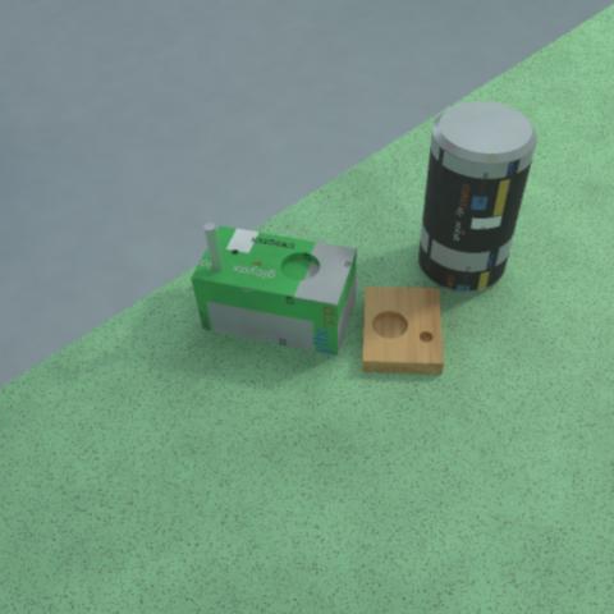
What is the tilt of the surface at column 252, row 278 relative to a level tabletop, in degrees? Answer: Approximately 0 deg.
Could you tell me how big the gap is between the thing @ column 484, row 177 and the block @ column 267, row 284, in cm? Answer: Approximately 5.6 cm.
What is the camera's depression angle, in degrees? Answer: Approximately 48 deg.
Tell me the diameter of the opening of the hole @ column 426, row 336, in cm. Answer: Approximately 0.9 cm.
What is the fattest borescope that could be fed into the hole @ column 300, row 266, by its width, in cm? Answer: Approximately 2.6 cm.
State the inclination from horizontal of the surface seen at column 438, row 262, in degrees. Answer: Approximately 90 deg.
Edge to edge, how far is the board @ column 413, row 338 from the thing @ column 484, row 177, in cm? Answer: Approximately 0.9 cm.
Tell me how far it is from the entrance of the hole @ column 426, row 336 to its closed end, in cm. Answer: Approximately 0.6 cm.
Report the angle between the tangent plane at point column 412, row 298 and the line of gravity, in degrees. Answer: Approximately 90 deg.
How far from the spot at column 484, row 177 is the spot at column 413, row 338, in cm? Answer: Approximately 11.5 cm.
